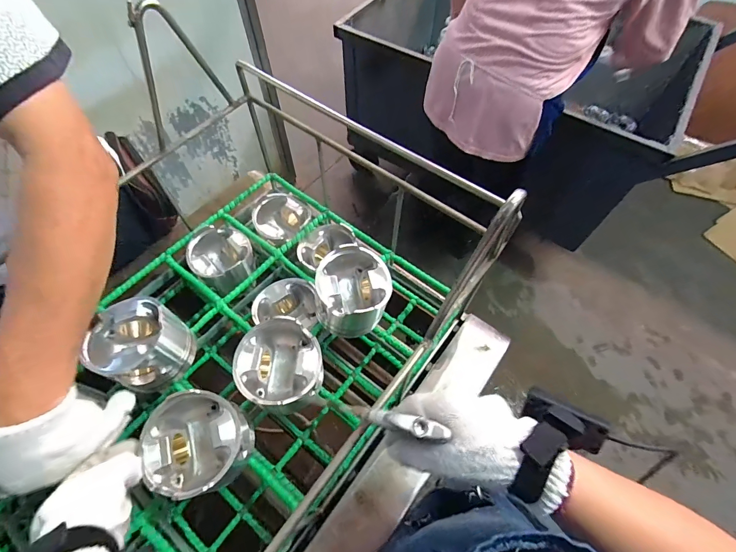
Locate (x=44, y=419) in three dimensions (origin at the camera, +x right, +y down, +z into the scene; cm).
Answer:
(-30.7, 13.6, 34.4)

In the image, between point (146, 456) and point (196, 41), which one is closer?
point (146, 456)

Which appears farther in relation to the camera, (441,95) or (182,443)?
(441,95)

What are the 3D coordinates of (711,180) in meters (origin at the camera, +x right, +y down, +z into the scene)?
(1.750, -0.485, 1.848)

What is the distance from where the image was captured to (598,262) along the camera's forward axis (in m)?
1.61

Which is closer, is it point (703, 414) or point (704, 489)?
point (704, 489)

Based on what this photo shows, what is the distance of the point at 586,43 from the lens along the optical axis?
76.2 cm

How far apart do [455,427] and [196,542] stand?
0.46 meters

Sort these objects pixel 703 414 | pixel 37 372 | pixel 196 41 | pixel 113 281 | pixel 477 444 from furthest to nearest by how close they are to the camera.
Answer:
pixel 703 414, pixel 196 41, pixel 113 281, pixel 37 372, pixel 477 444

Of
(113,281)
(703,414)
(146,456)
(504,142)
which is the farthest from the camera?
(703,414)

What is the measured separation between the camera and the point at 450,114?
2.948 ft

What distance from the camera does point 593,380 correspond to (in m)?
1.33

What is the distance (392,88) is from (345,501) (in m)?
1.19

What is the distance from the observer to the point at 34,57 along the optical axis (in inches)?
12.57

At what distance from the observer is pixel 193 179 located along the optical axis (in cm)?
127.1

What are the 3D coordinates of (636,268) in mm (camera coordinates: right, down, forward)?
(1162, -32, 1568)

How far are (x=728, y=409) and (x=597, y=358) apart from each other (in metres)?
0.51

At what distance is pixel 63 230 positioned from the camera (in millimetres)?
340

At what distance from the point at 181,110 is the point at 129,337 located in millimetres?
865

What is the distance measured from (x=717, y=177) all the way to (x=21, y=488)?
2.63m

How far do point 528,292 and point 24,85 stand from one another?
1559mm

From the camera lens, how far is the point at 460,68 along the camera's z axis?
2.704 feet

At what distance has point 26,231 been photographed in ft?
1.05
